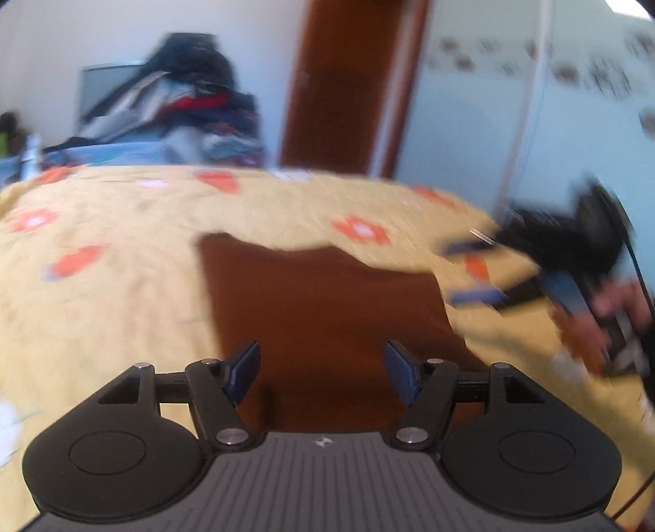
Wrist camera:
How far back from the lens is pixel 512,293 in millimetres?
Answer:
247 millimetres
Looking from the camera, how much further away is pixel 206,151 than pixel 240,260 in millimetres?
Answer:
1493 millimetres
I'd like the distance from the camera to pixel 336,182. In millimetres, please.
Answer:
747 millimetres
Not the pixel distance, the real one: how far is pixel 367,45 from pixel 240,260 in millimetres?
Answer:
2689 millimetres
Tell me how far it is between pixel 336,182 and pixel 512,293. In millimetres, please.
Answer:
575 millimetres
